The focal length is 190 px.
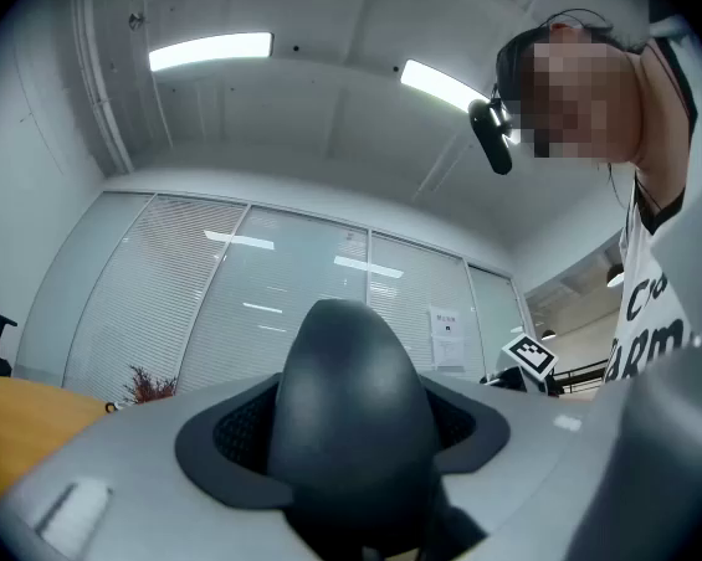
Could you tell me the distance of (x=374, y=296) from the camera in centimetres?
134.9

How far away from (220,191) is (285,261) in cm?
103.1

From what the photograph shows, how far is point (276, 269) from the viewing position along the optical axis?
1.263 m

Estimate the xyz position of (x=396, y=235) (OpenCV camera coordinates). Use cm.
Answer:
(42.3, -42.0, 168.0)

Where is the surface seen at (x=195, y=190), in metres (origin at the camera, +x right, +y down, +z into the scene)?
(-1.492, -0.879, 1.404)

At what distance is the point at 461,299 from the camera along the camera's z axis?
60.69 inches

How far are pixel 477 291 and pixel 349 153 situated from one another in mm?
2160

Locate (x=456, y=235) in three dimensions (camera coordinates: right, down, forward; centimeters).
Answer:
(120.3, -52.3, 195.0)

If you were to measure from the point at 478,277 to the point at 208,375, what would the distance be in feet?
7.857

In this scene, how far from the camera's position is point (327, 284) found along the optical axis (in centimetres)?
130.3

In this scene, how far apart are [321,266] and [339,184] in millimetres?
1054

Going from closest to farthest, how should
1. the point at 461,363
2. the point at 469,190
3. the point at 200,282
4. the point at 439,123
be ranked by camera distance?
the point at 200,282 → the point at 461,363 → the point at 439,123 → the point at 469,190

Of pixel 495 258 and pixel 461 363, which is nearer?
pixel 461 363

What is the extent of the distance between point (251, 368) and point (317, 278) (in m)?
0.714

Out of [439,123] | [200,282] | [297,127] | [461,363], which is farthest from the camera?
[297,127]

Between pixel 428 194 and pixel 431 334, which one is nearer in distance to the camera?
pixel 431 334

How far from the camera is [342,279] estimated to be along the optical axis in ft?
4.433

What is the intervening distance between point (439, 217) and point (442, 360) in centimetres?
159.2

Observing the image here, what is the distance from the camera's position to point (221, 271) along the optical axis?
115.3cm

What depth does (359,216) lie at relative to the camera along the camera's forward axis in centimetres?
168.7

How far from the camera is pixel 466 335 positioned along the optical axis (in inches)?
53.70

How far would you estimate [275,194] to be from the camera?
1.586m

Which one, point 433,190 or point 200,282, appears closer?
point 200,282
